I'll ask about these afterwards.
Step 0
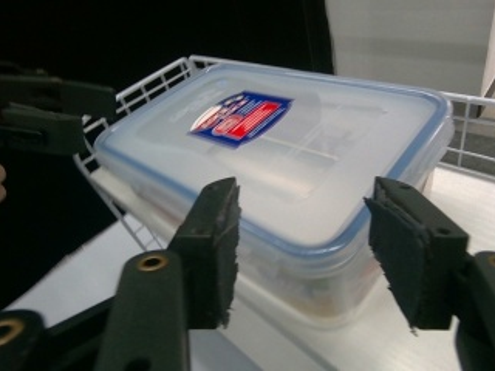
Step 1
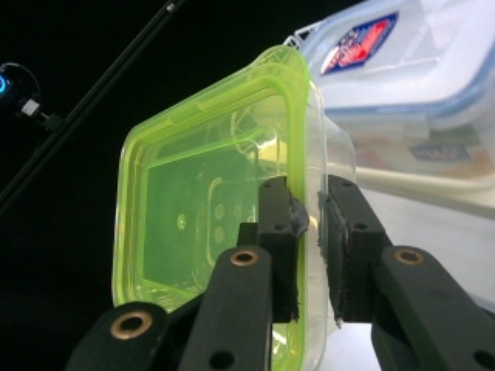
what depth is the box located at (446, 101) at approximately 13.8cm
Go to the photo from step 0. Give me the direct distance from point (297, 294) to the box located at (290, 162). approximately 6.0cm
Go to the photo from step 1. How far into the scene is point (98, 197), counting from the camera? approximately 110.6cm
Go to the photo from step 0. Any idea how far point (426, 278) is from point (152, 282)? approximately 5.4cm
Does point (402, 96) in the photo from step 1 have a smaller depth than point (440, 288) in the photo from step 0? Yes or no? no
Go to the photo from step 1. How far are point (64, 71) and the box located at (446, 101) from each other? approximately 109.1cm
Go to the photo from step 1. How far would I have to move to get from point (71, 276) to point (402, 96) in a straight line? approximately 119.7cm
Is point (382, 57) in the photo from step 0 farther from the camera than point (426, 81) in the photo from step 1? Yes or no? yes
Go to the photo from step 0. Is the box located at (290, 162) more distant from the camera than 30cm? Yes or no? no
